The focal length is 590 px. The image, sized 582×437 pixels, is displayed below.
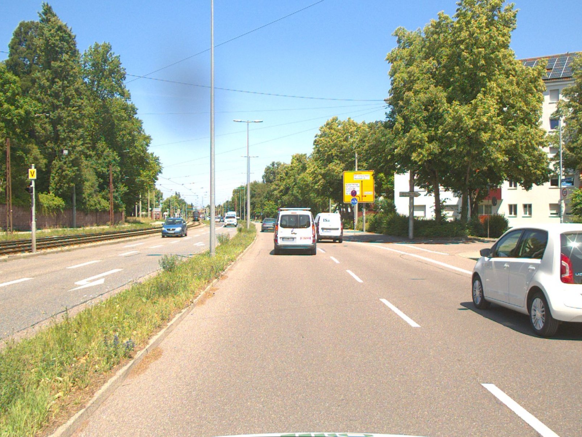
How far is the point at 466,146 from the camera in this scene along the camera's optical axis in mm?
35060

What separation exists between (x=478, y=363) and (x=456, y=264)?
1350 centimetres

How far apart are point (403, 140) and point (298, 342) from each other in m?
30.9

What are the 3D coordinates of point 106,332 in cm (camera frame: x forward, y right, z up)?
(689, -215, -127)

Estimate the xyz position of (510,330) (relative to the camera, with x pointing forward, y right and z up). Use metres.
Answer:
(8.23, 3.08, -1.49)

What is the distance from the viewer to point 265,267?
17.5 metres

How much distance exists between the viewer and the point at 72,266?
736 inches

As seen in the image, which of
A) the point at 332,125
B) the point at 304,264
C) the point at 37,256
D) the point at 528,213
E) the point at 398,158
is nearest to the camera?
the point at 304,264

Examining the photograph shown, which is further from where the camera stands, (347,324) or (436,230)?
(436,230)

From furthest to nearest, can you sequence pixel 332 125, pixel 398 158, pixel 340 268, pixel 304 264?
pixel 332 125 > pixel 398 158 > pixel 304 264 > pixel 340 268

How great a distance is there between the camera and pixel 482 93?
36.6 meters

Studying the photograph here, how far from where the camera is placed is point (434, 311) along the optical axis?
9732mm

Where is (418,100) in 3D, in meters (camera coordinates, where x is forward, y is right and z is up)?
(37.58, 8.18, 7.22)

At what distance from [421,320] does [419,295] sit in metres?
3.09

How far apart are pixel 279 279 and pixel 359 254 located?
34.2 ft

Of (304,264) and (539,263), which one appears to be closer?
(539,263)

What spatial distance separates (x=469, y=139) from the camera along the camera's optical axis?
39.8 m

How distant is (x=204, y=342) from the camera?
724 centimetres

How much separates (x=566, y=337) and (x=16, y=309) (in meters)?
8.41

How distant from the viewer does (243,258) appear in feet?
70.3

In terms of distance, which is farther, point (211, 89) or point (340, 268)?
point (211, 89)

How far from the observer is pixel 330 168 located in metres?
69.3

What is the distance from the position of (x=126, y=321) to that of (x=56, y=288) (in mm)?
6652
